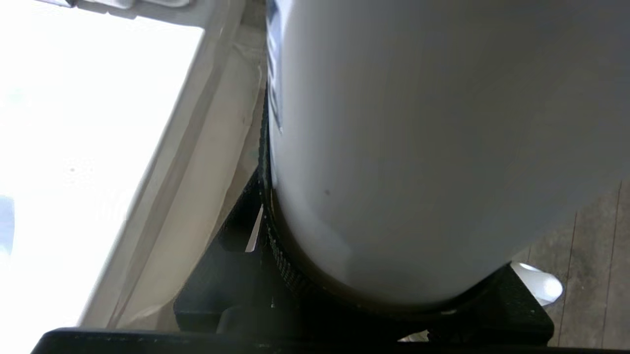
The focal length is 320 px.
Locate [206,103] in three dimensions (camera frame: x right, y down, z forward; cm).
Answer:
(-9.6, -6.5, 27.6)

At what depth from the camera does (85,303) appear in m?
0.20

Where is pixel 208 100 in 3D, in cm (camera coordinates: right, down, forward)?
(-9.5, -6.9, 27.9)

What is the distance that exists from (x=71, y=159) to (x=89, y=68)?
0.190ft

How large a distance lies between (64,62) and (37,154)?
0.06 meters

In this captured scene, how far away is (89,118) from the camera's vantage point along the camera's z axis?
0.20 meters

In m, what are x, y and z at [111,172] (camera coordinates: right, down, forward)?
(-0.127, -0.004, 0.197)

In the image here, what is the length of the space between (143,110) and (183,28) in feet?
0.20

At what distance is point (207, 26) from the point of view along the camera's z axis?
8.92 inches

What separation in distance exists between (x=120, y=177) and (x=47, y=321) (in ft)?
0.30

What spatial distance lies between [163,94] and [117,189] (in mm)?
66

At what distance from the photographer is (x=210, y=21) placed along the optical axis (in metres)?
0.23

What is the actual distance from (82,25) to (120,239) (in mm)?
139

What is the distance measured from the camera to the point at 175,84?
0.21m

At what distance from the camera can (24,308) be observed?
0.19 m

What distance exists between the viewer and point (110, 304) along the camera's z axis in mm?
216

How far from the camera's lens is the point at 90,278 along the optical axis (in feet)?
0.63

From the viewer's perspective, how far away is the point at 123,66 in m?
0.20
